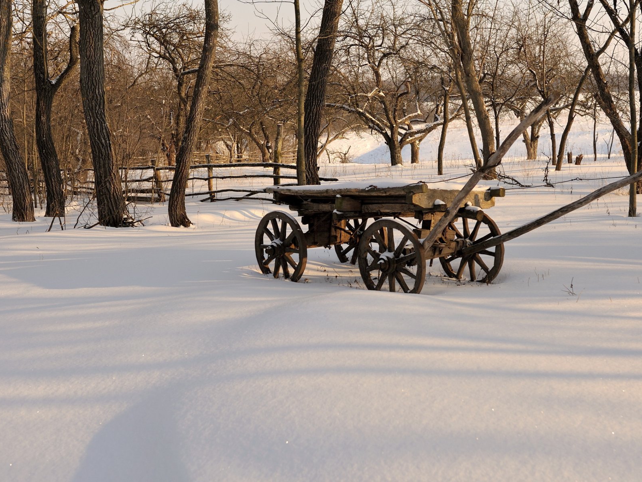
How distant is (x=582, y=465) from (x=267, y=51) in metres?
17.5

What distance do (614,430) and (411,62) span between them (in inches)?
704

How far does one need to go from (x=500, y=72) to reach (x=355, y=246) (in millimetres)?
25998

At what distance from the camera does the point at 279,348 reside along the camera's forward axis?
3418mm

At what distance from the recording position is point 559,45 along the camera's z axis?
83.5 feet

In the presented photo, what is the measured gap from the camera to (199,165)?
17.0m

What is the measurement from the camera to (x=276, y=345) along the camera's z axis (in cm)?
346

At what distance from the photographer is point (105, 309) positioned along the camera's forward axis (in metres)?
4.57

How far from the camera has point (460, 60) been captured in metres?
15.9

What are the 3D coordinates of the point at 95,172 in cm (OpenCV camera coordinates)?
(-436, -132, 1096)

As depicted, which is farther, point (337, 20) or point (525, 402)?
point (337, 20)

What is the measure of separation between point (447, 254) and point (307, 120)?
6.80 m

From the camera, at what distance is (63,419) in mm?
2851

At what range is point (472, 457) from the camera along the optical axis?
7.43 feet

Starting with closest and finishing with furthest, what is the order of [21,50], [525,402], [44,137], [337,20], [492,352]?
[525,402] → [492,352] → [337,20] → [44,137] → [21,50]

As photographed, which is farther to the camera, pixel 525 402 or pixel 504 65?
pixel 504 65

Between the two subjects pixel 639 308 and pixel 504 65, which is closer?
pixel 639 308

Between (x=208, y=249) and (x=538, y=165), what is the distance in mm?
18826

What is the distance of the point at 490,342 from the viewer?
136 inches

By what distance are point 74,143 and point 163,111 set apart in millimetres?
5482

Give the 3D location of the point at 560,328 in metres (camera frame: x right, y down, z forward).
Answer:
(1.59, 0.58, 3.73)

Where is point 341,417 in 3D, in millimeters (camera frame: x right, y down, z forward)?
(96, 815, 2620)

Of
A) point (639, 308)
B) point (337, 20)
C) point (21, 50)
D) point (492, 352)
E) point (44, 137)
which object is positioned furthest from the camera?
point (21, 50)
